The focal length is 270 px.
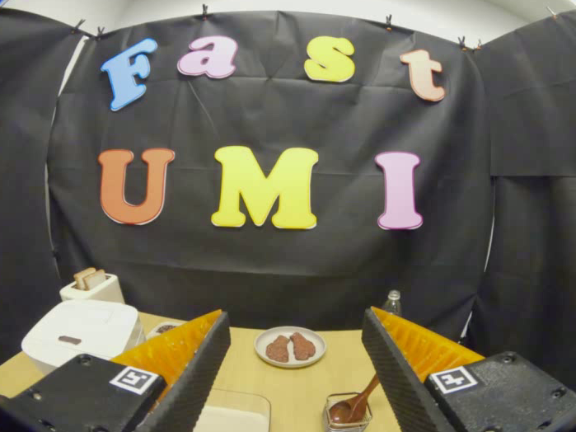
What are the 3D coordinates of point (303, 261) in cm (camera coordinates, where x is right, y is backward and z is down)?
(5.5, -91.9, 18.3)

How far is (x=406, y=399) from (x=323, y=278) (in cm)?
87.6

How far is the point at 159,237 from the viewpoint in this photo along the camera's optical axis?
88.2cm

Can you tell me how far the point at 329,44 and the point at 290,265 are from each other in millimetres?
1051

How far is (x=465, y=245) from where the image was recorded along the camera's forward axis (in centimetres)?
91.5

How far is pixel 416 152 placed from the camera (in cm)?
91.7

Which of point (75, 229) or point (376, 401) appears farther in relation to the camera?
point (75, 229)

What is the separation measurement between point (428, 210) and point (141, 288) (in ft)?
3.81

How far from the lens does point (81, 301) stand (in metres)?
0.50

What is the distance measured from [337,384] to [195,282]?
62.9 cm

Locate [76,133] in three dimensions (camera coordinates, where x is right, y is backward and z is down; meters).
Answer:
(-0.897, -0.788, -0.384)

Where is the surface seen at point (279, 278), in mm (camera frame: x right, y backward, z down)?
(-30, -917, 251)

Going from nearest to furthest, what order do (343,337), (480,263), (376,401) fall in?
(376,401) → (343,337) → (480,263)

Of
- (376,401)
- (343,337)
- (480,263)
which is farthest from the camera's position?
(480,263)

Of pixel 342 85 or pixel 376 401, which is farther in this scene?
pixel 342 85

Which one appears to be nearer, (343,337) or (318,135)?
(343,337)

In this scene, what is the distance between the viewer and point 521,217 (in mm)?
725

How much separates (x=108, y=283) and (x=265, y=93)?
3.136 feet

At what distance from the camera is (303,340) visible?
0.73 m

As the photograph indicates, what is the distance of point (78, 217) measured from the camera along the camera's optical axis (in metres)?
0.83

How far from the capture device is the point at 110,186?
0.84 m

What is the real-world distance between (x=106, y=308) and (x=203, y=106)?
0.83m

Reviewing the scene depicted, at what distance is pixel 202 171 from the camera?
2.951 feet
